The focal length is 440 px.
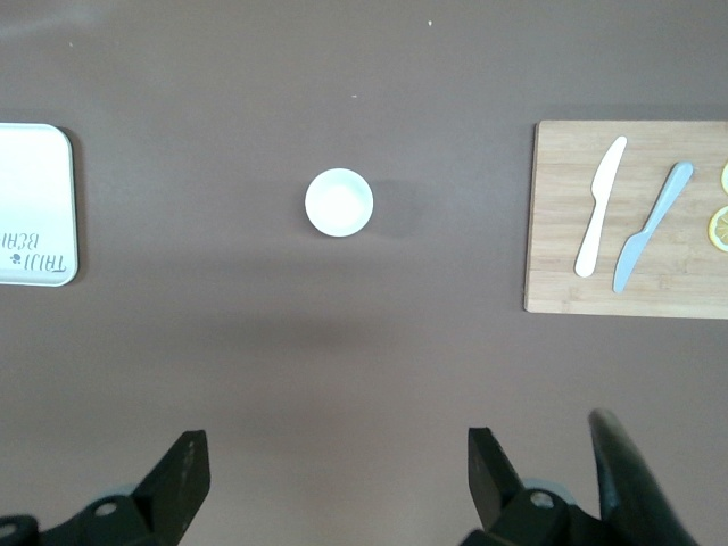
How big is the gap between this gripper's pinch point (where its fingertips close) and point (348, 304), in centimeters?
42.8

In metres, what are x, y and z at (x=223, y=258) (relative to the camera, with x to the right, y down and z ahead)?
(-0.195, -0.022, 0.597)

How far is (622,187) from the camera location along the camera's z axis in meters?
0.534

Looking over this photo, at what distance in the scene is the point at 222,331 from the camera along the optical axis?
0.611m

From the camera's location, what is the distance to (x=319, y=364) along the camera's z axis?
60.6 centimetres

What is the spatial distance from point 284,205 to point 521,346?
36.3 cm

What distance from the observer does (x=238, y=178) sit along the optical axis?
1.907 feet

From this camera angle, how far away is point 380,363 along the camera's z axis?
23.55 inches

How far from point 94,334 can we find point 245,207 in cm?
29.1

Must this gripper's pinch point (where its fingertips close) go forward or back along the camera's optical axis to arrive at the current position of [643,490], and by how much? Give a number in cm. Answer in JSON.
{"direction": "back", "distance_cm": 6.5}

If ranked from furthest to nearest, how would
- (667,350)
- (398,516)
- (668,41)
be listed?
1. (398,516)
2. (667,350)
3. (668,41)

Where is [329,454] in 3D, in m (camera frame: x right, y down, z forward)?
(-0.053, 0.254, 0.622)

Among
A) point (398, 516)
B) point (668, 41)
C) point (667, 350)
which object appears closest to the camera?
point (668, 41)

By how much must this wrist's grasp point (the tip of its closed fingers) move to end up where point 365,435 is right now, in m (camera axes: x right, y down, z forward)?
(0.009, 0.164, 0.450)

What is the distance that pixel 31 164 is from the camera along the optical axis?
60.0 centimetres

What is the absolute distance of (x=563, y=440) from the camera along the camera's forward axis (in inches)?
23.29

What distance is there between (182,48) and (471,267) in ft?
1.543

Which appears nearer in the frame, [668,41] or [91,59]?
[668,41]

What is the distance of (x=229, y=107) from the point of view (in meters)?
0.570

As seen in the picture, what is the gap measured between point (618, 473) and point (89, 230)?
2.237 feet

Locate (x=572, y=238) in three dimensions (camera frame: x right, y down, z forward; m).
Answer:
(0.256, -0.046, 0.546)

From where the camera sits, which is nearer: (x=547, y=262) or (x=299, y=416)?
(x=547, y=262)

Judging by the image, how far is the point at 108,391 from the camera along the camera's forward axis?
637 mm

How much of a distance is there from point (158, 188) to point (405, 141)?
336 mm

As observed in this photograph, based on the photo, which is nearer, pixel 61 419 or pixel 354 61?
pixel 354 61

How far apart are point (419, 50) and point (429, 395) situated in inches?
17.55

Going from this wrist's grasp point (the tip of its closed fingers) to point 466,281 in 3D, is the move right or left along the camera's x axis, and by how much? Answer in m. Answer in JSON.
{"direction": "right", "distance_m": 0.141}
